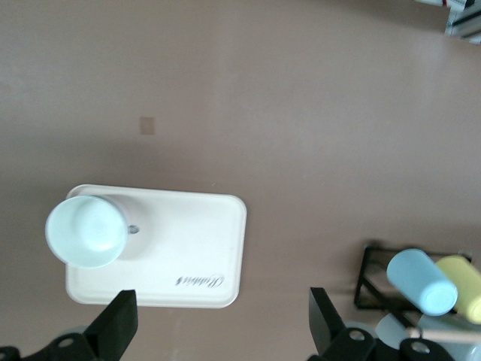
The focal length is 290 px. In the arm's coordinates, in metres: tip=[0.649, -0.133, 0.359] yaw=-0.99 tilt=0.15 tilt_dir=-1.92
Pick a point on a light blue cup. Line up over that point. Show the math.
Light blue cup: at (413, 272)
Spot straight below the gripper: (218, 176)
Offset right in the picture ≈ 0.309 m
Offset up in the picture ≈ -0.149 m
Picture right, in the arm's axes = (cos(yaw), sin(yaw)) = (cos(-0.99), sin(-0.99)) = (0.549, -0.836)
Picture up, in the arm's axes = (-sin(yaw), cos(yaw)) = (0.836, 0.549)
Move = offset right · picture right + offset up · picture up = 0.309 · (0.549, -0.836) + (-0.149) · (0.836, 0.549) = (0.045, -0.340) m
New position = tip + move = (0.649, -0.133) + (0.045, -0.340) = (0.694, -0.473) m
Length of the move = √(0.045² + (-0.340)²) = 0.343 m
Lined up before the move (within 0.02 m)? 0.343 ≥ 0.02, so no
